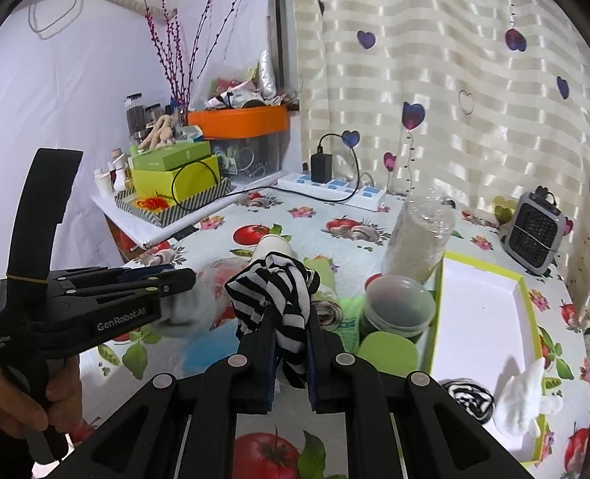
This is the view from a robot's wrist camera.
[request] How far off is the spot at pixel (x=369, y=201) from whoever took this picture? Measure in meters. Leave out the unit.
[reply] 0.493
[request] I wonder if the spot at pixel (x=409, y=201) is further away from the camera than the spot at pixel (x=178, y=277). Write 1 for yes and 0 for no.
[reply] 1
[request] Tell me the distance between the spot at pixel (x=423, y=156) and the spot at pixel (x=178, y=277). Measure in meters. Leave out the unit.
[reply] 0.544
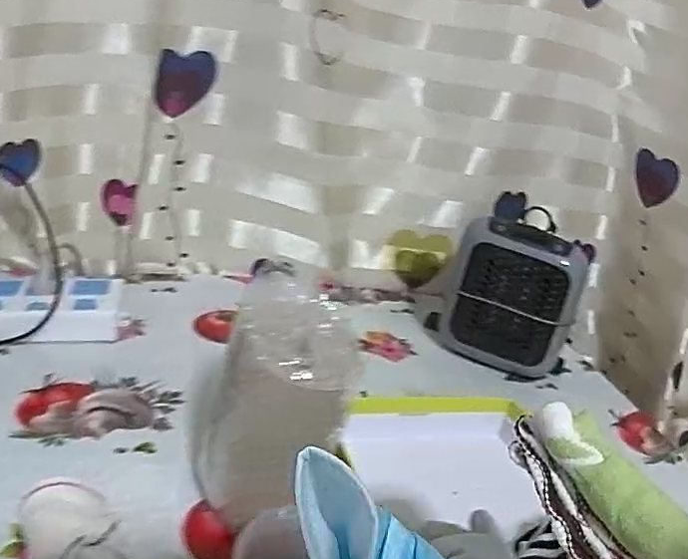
[request] How far off is the spot at pixel (x=592, y=43) from whoever took this picture? Measure in meters. Leave out the unit.
[reply] 0.593
[request] I wonder if the spot at pixel (x=378, y=86) is further away from the camera than the spot at pixel (x=299, y=399). Write 1 for yes and 0 for no.
[reply] 1
[request] Tell me the distance between the spot at pixel (x=52, y=413) and the spot at pixel (x=375, y=23). Measure in meters. Leave out the unit.
[reply] 0.444
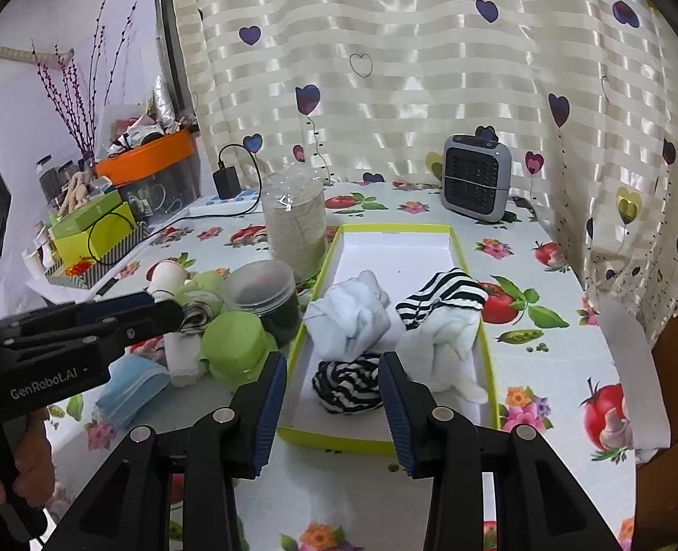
[request] How far off is the spot at pixel (x=350, y=383) from whoever took this picture? Measure in meters. Leave out the unit.
[reply] 0.201
[request] I wonder if the spot at pixel (x=423, y=293) is further away from the camera than the spot at pixel (x=198, y=235). Write 1 for yes and 0 for no.
[reply] 0
[request] Tell me the distance between the spot at pixel (x=350, y=383) and the spot at pixel (x=384, y=188). Measure in meters. Leave out the unit.
[reply] 0.476
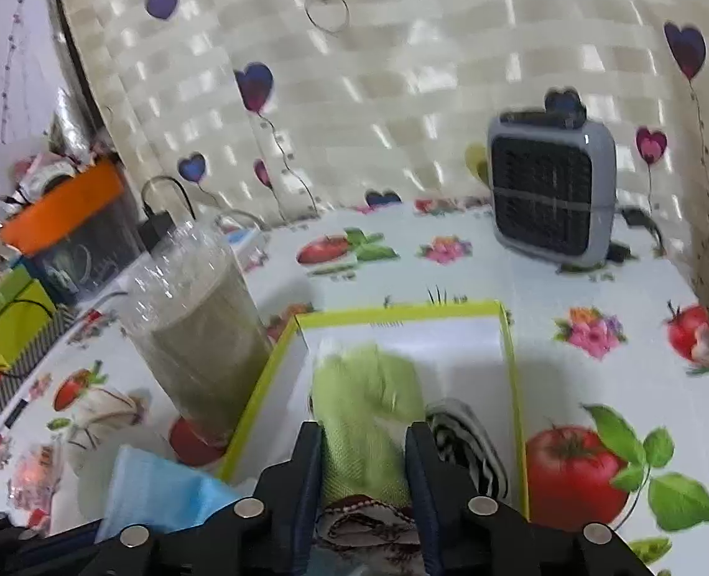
[request] How far off is the spot at pixel (x=197, y=328) from whoever took this picture? Measure in meters. Leave out the unit.
[reply] 0.199
[request] I wonder if the spot at pixel (x=282, y=363) is further away from the camera than the spot at pixel (x=205, y=214). Write 1 for yes and 0 for no.
[reply] 0
[request] Tell me the distance between the spot at pixel (x=330, y=193) and the spot at pixel (x=205, y=214). Measure in meters. Leave out the unit.
[reply] 0.221
